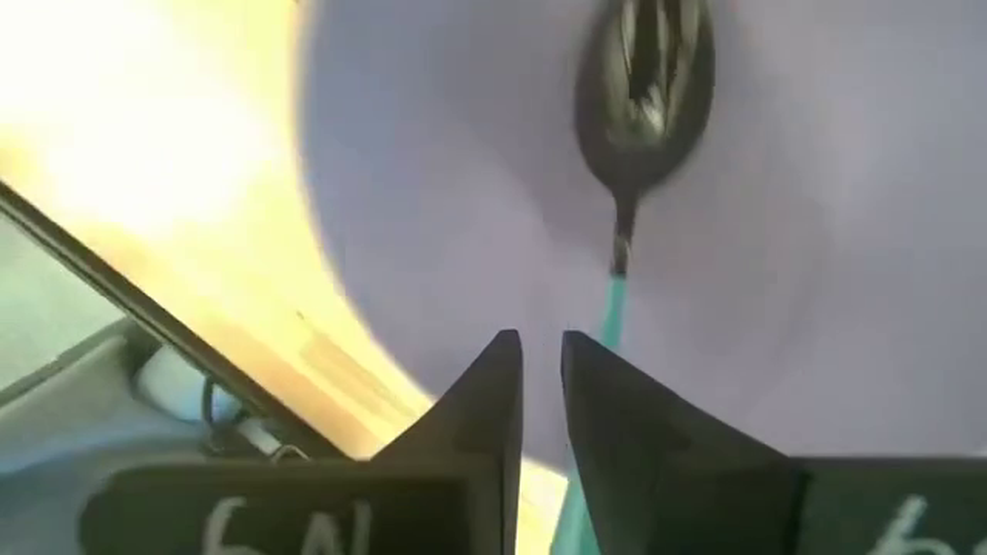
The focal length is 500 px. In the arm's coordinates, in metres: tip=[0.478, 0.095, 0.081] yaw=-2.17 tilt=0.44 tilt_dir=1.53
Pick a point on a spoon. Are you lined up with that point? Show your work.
Spoon: pixel (643, 107)
Going straight down, the gripper lands at: (609, 207)
Error right in the image ≈ 0.007 m
Error up in the image ≈ 0.036 m
Image right, in the arm's axes = (cos(yaw), sin(yaw)) = (cos(-2.17), sin(-2.17)) = (-0.564, -0.826)
Image up, in the arm's axes = (-sin(yaw), cos(yaw)) = (0.826, -0.564)
Move = error right * image right + error up * image up = 0.007 * (-0.564, -0.826) + 0.036 * (0.826, -0.564) = (0.026, -0.026) m
New position = tip + move = (0.478, 0.095) + (0.026, -0.026) = (0.504, 0.069) m
Length of the move = sqrt(0.026^2 + (-0.026)^2) = 0.037 m
Lined up (within 0.02 m)? 0.037 >= 0.02, so no
